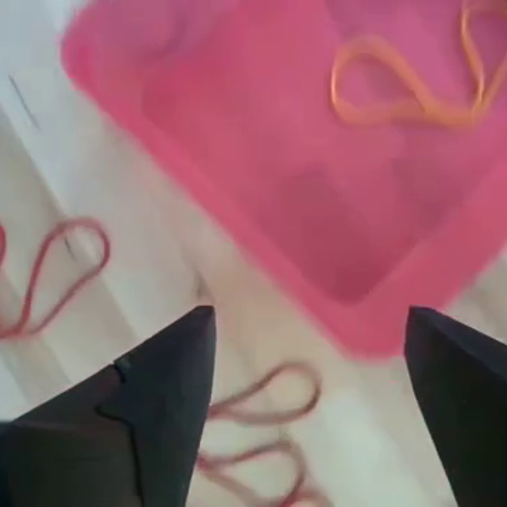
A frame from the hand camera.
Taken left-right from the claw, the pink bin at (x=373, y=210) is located 4.1 cm to the right.
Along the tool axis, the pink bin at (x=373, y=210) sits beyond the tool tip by 14.5 cm.
